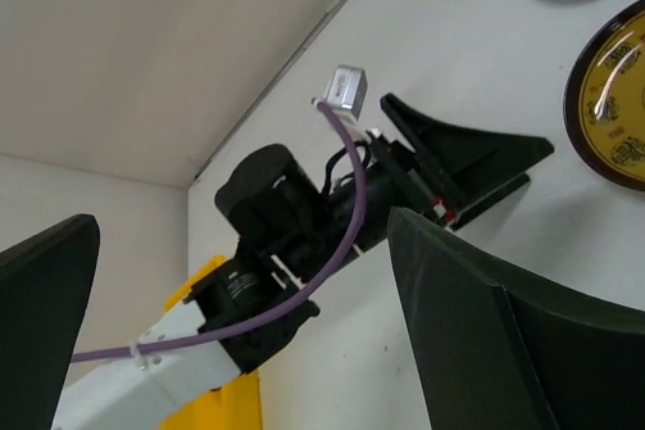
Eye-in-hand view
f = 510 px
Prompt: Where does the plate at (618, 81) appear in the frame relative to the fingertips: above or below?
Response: Above

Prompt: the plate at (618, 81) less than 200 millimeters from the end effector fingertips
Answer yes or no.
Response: No

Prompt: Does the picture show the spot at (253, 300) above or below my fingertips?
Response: Below

